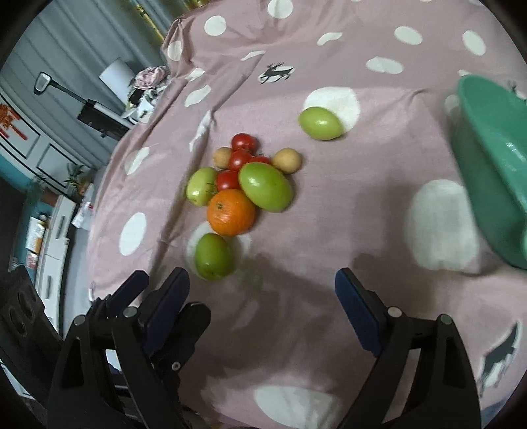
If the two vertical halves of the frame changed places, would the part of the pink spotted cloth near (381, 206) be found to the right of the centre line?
No

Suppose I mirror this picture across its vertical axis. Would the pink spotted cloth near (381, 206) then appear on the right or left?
Left

